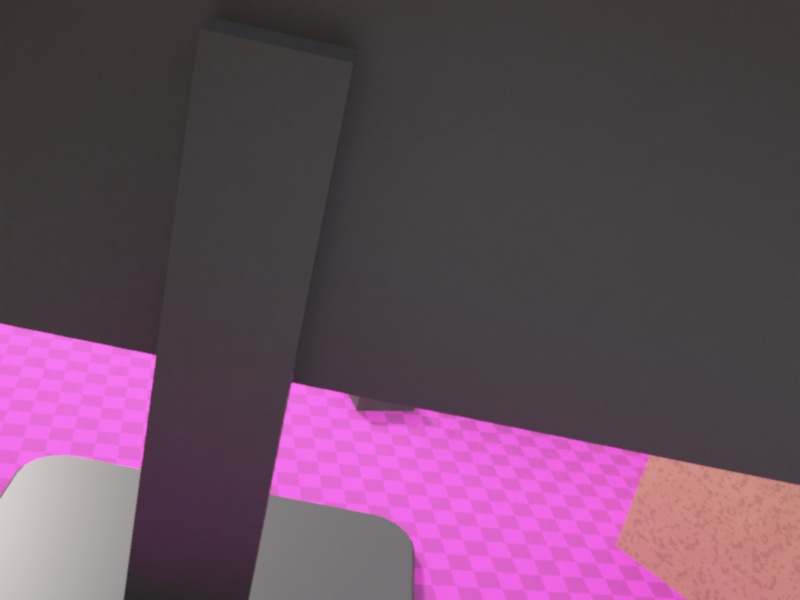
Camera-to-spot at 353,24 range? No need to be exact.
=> approx. 37 cm
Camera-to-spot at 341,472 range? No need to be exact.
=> approx. 62 cm
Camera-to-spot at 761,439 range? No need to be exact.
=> approx. 44 cm
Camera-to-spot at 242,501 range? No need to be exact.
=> approx. 43 cm
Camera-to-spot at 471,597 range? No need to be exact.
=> approx. 54 cm
